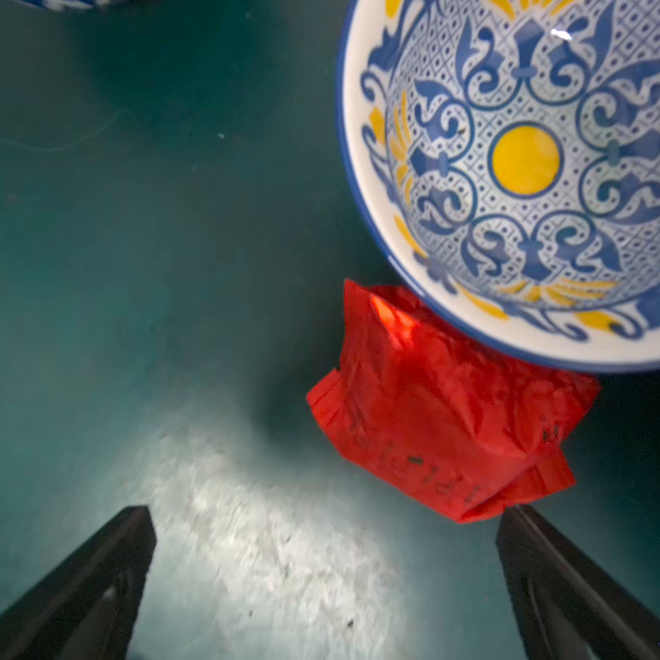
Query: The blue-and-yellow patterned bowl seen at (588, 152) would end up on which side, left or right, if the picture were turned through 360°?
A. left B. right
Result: B.
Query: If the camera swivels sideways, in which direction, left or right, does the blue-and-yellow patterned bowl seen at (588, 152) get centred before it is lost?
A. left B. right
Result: B.
